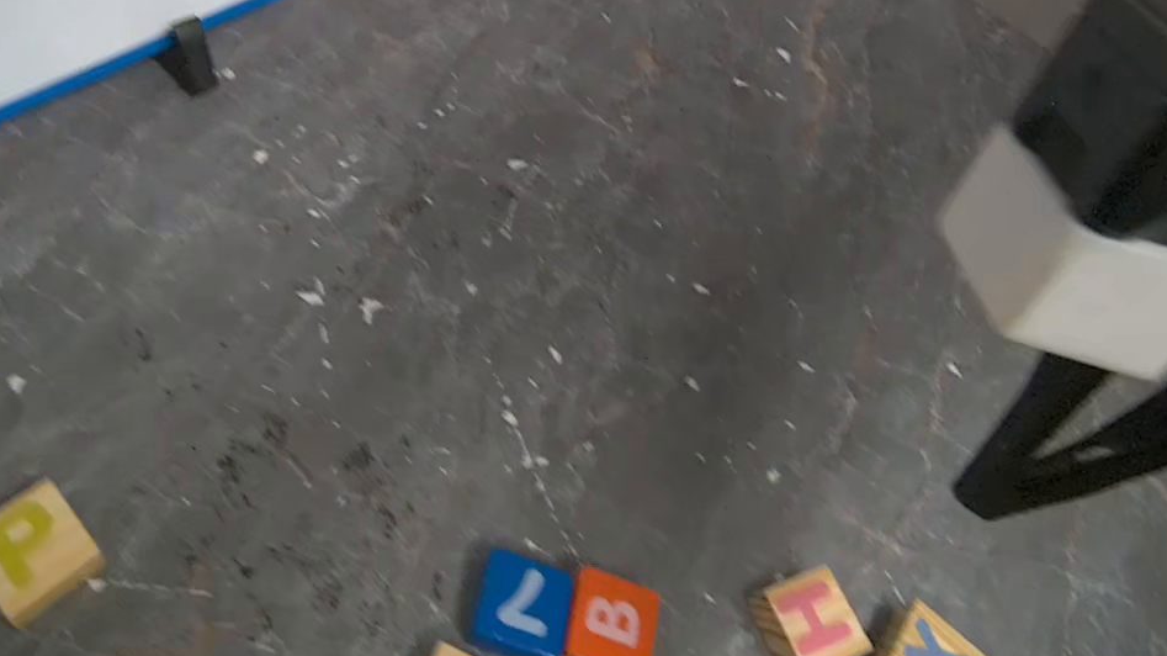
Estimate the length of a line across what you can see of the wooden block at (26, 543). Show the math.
Actual span: about 3.4 cm
Opposite edges: (2, 507), (62, 597)
Apparent span = sqrt((62 - 2)^2 + (597 - 507)^2) = 108 px
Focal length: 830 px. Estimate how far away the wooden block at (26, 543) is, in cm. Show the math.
Distance from the camera = focal length * actual span / apparent span = 830 * 3.4 / 108 = 26.1 cm
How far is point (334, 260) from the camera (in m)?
0.354
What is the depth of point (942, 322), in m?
0.408
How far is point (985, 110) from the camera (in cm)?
51.4
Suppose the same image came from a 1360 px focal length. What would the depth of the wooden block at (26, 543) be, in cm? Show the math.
Distance from the camera = focal length * actual span / apparent span = 1360 * 3.4 / 108 = 42.8 cm
